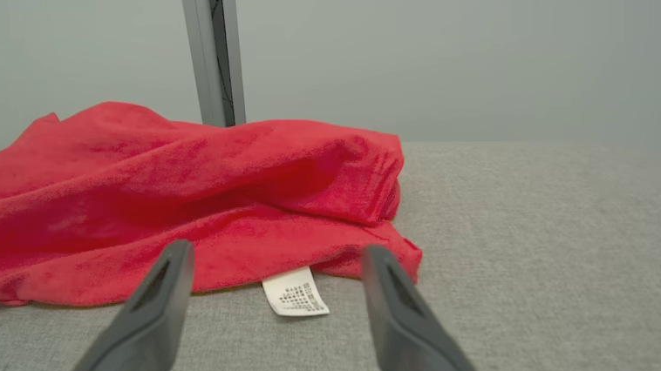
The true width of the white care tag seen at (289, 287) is 2.5 cm.
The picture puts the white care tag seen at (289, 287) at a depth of 21.6 cm.
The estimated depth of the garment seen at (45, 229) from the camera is 22.7 cm.
